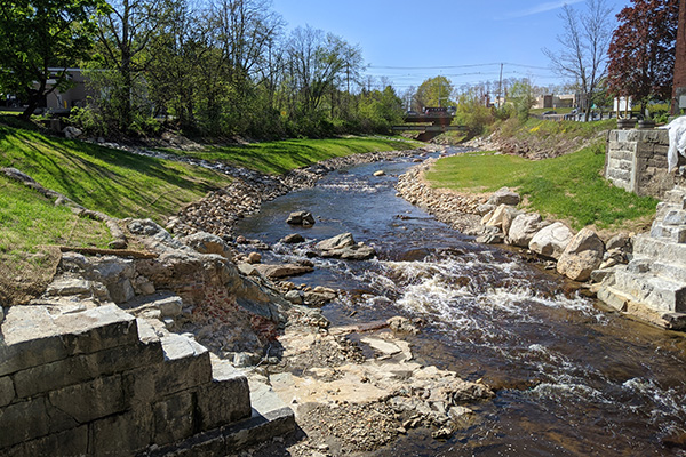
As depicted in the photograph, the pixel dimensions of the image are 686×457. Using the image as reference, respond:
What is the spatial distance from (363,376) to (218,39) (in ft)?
116

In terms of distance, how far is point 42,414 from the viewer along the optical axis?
4.96 meters

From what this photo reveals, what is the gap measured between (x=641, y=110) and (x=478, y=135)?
116 feet

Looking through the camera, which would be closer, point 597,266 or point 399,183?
point 597,266

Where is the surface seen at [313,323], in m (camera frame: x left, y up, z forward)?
(0.57, -1.88, 10.08)

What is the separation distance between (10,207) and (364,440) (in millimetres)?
7575

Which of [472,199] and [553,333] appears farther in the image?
[472,199]

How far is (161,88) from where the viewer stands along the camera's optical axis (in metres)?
30.4

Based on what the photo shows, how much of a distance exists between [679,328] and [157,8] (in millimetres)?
29224

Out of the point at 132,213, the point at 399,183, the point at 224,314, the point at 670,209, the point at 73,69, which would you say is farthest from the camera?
the point at 73,69

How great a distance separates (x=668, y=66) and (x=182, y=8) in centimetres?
2934

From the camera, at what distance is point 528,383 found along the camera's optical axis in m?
8.07

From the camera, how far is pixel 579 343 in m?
9.62

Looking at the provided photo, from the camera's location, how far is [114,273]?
802 cm

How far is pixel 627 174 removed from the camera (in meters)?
16.3

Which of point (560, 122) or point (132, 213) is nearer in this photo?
point (132, 213)

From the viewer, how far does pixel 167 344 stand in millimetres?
5957

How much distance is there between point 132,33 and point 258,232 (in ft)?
56.0

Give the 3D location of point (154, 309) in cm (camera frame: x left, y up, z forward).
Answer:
(293, -126, 796)

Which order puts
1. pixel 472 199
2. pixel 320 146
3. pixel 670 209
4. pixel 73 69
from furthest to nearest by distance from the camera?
pixel 320 146 → pixel 73 69 → pixel 472 199 → pixel 670 209

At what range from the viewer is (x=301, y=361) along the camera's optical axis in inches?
330

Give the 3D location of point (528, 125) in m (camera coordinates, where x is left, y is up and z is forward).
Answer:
(-16.67, 9.28, 45.84)

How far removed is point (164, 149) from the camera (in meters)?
28.3
